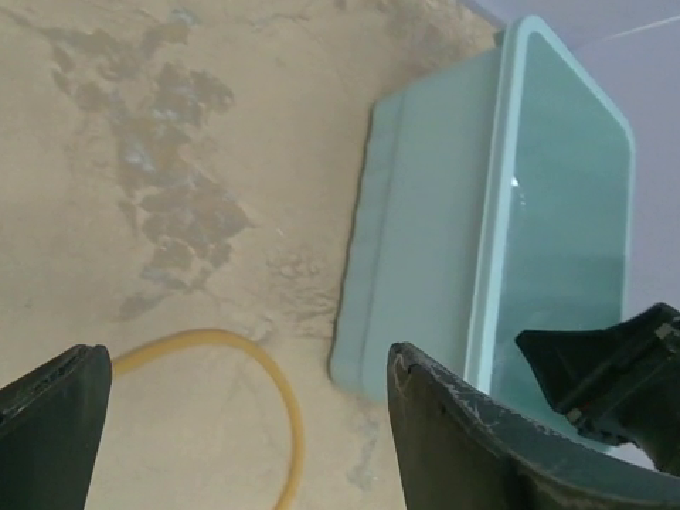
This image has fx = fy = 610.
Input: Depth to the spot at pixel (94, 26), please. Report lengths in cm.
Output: Maybe 34.1cm.
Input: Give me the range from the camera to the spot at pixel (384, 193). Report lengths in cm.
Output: 48.1cm, roughly.
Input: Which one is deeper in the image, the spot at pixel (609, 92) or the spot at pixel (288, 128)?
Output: Farther: the spot at pixel (609, 92)
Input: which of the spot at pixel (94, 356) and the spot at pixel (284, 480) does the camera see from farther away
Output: The spot at pixel (284, 480), I'd say.
